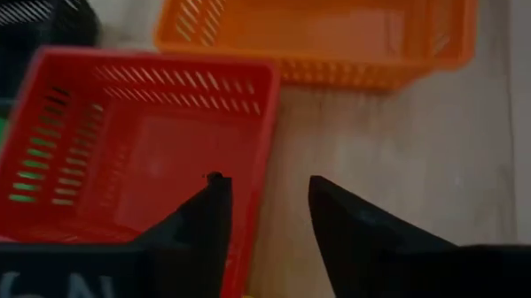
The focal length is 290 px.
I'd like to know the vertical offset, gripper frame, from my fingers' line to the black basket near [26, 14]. Go 7.5 centimetres up.
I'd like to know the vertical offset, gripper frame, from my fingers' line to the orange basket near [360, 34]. Go 5.8 centimetres up.
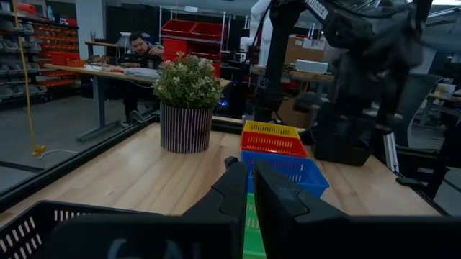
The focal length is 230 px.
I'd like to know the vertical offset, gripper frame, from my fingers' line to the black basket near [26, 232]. Go 14.9 centimetres down.
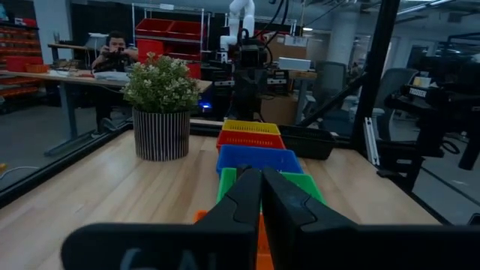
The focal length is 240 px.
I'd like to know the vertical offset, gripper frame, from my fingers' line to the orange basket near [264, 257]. Go 20.4 centimetres down.
